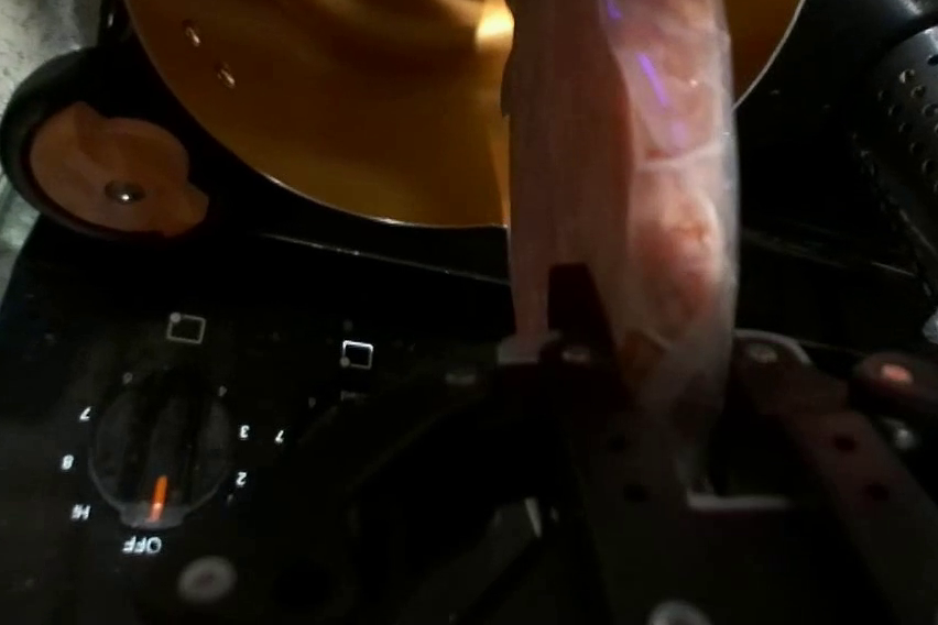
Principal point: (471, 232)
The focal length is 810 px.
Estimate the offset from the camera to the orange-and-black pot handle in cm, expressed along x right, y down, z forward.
(-12.4, -2.0, 27.4)
